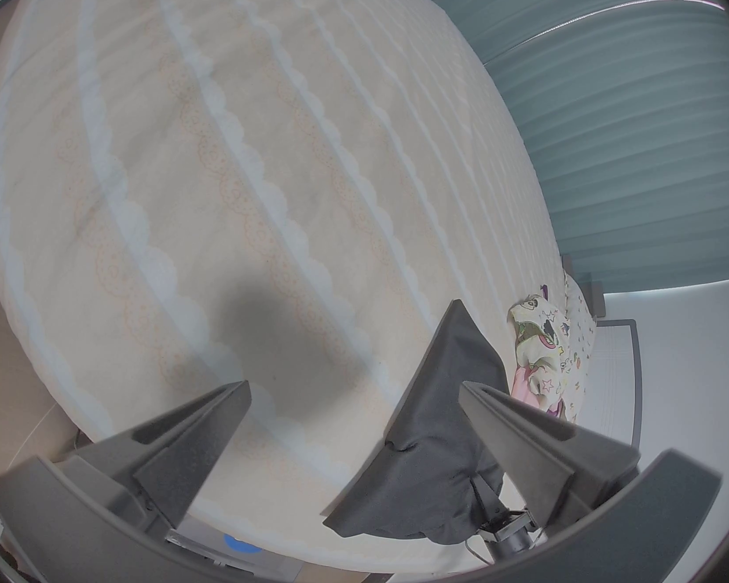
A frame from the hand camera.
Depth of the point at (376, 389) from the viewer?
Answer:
17.1 cm
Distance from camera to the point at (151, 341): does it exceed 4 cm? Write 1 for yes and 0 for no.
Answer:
1
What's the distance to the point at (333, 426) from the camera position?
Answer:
14.4 cm
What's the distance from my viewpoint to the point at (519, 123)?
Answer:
98.4 cm
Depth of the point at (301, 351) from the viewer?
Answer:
13.4 cm
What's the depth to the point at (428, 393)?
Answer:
19.5 cm
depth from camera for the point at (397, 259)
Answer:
19.2 cm
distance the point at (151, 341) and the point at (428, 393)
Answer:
20.6 cm
